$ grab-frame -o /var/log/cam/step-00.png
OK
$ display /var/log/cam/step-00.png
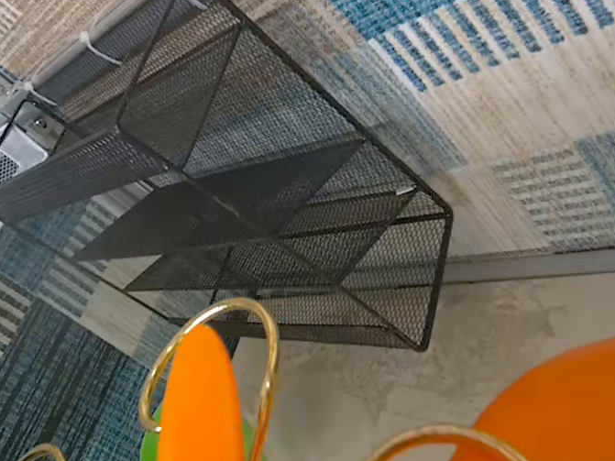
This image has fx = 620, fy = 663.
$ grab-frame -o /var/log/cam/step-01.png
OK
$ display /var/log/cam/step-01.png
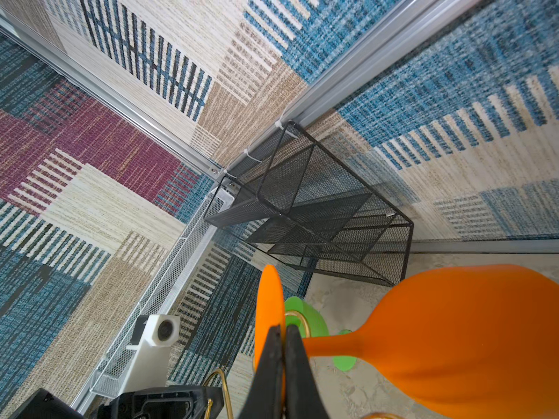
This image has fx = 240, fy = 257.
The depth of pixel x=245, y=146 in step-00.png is sixty-three centimetres.
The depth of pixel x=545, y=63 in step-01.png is twenty-one centimetres.
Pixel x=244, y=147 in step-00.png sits sixty-three centimetres from the camera.
